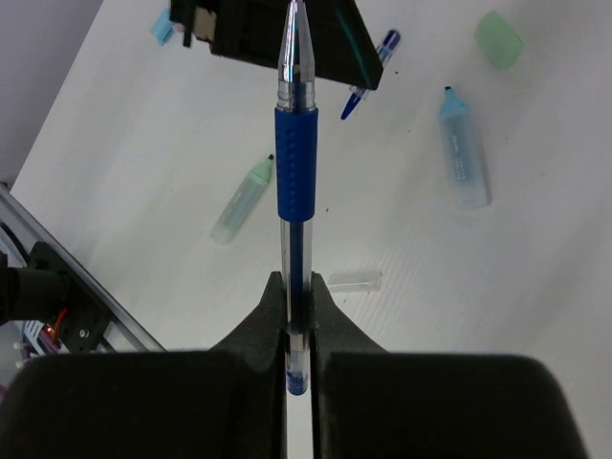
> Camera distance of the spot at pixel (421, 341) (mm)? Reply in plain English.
About 278 mm.
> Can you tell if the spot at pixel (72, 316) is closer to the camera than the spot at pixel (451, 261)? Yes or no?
no
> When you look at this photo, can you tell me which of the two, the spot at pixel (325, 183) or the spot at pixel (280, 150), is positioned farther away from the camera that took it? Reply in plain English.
The spot at pixel (325, 183) sits farther back.
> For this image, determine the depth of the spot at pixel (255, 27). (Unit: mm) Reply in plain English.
About 156 mm from the camera.
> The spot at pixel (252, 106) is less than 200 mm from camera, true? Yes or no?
no
